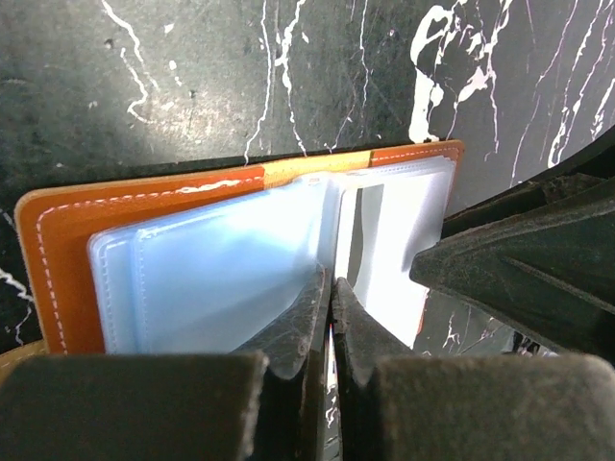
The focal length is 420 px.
From the lens, the spot at pixel column 12, row 125 is about 3.4 inches away.
The estimated depth of the spot at pixel column 138, row 162 from the camera is 4.0 inches.
Between the spot at pixel column 368, row 108 and the spot at pixel column 536, row 61, the nearer to the camera turns out to be the spot at pixel column 368, row 108.
Measured from the camera, the closer of the spot at pixel column 290, row 294 and the spot at pixel column 466, row 148 is the spot at pixel column 290, row 294.
Taking depth into account, the spot at pixel column 368, row 108 and the spot at pixel column 536, row 61 are 4.2 inches apart.
The spot at pixel column 261, row 105 is at a depth of 4.5 inches.
The distance separating the spot at pixel column 290, row 294 and the spot at pixel column 138, row 162 is roughly 2.6 inches.
